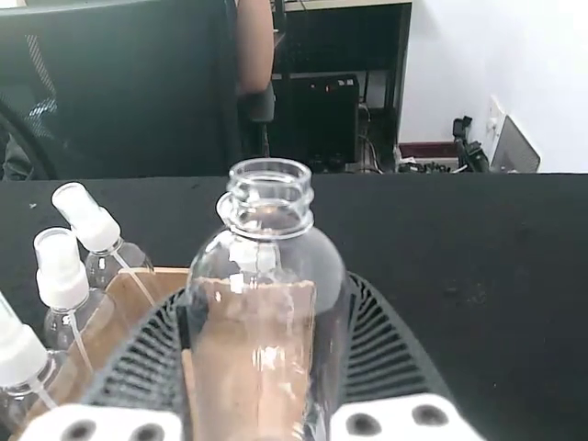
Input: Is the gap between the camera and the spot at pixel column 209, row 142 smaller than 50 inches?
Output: yes
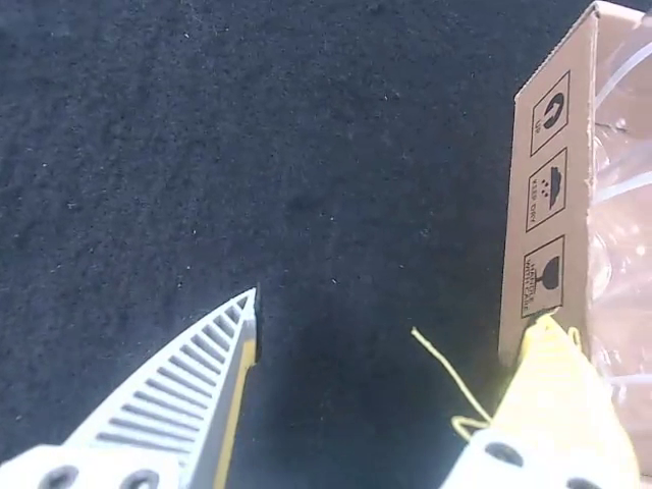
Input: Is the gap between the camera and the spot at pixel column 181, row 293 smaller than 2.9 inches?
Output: no
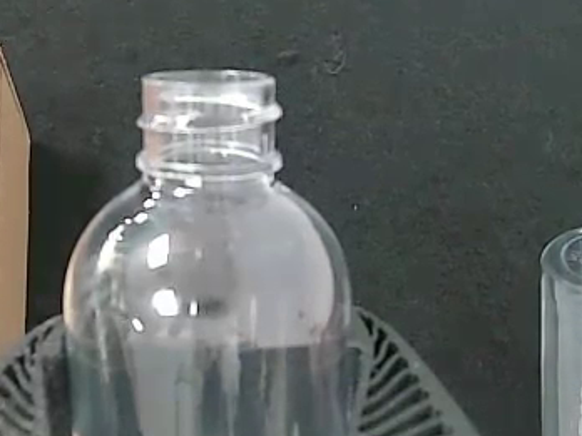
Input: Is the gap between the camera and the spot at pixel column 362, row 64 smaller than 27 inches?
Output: yes
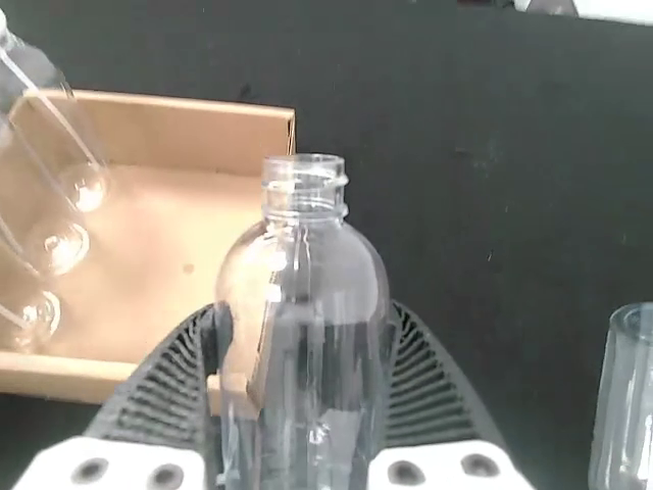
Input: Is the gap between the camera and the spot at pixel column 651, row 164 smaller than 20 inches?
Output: yes
